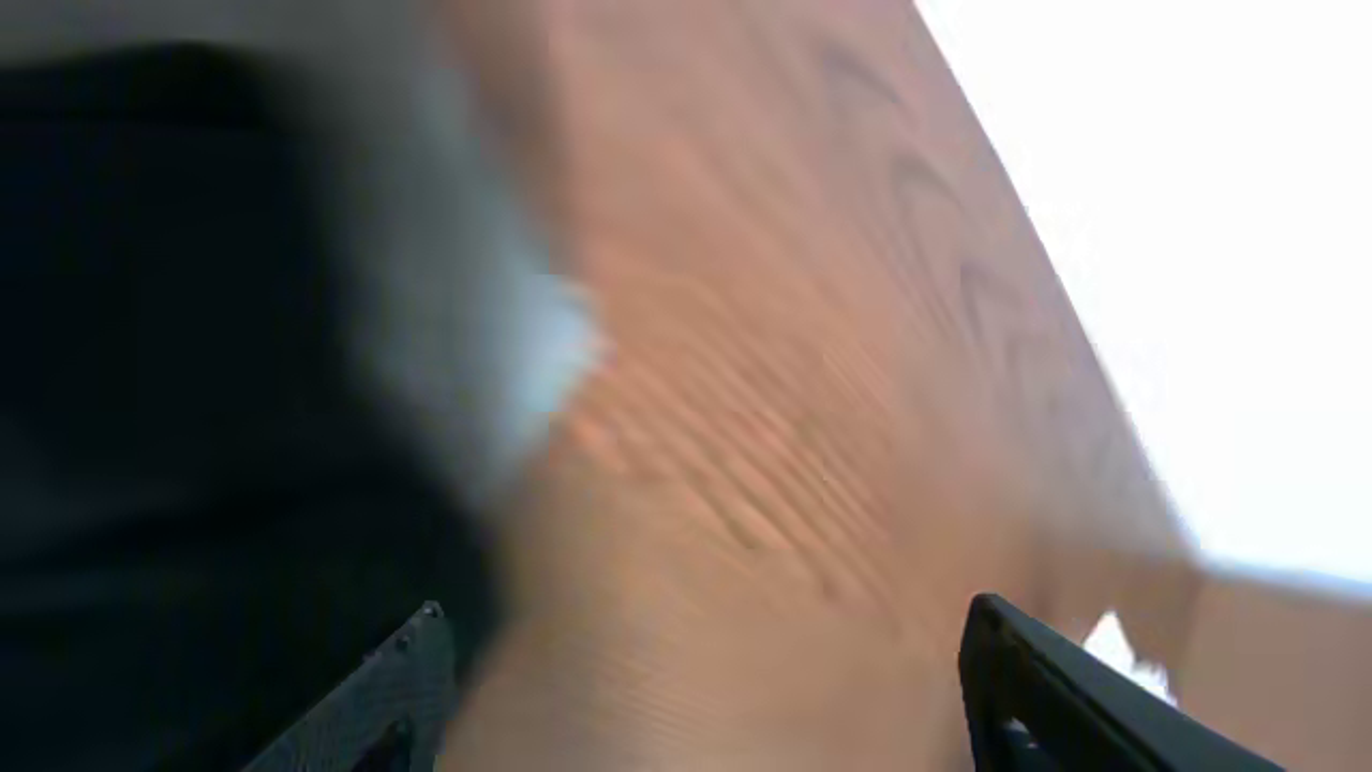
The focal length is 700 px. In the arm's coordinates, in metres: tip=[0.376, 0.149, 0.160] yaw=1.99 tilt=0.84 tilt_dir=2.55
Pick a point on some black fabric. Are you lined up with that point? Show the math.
Black fabric: pixel (230, 535)
Going straight down, the gripper lands at: (319, 469)
Gap right in the picture ≈ -0.024 m
Gap up in the picture ≈ -0.018 m
Picture right, in the arm's axes = (cos(yaw), sin(yaw)) = (cos(1.99), sin(1.99)) = (-0.407, 0.913)
Picture up, in the arm's axes = (-sin(yaw), cos(yaw)) = (-0.913, -0.407)
Move = gap right × picture right + gap up × picture up = -0.024 × (-0.407, 0.913) + (-0.018) × (-0.913, -0.407) = (0.026, -0.015) m
Target = tip + move = (0.376, 0.149) + (0.026, -0.015) = (0.402, 0.134) m
Length of the move = √(0.026² + (-0.015)²) = 0.030 m
Lined up (within 0.02 m)? 0.030 ≥ 0.02, so no
